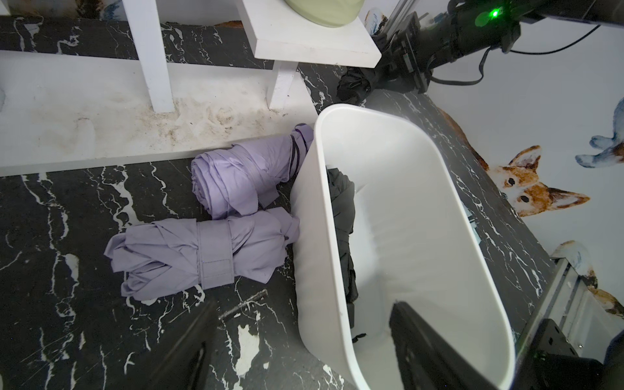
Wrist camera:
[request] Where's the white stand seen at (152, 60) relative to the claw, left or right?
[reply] Left
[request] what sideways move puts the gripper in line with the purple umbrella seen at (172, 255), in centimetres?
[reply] 11.5 centimetres to the left
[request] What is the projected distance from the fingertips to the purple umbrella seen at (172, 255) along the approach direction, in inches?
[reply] About 3.2 inches
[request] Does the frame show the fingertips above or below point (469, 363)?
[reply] Above
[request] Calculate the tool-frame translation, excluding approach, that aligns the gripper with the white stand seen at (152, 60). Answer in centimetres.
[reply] 15.8 centimetres to the left; 9.9 centimetres up
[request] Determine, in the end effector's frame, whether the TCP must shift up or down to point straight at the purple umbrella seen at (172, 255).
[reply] Down
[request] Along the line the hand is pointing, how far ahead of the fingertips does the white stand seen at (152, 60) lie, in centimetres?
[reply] About 19.7 centimetres
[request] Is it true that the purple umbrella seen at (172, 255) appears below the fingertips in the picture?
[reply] No
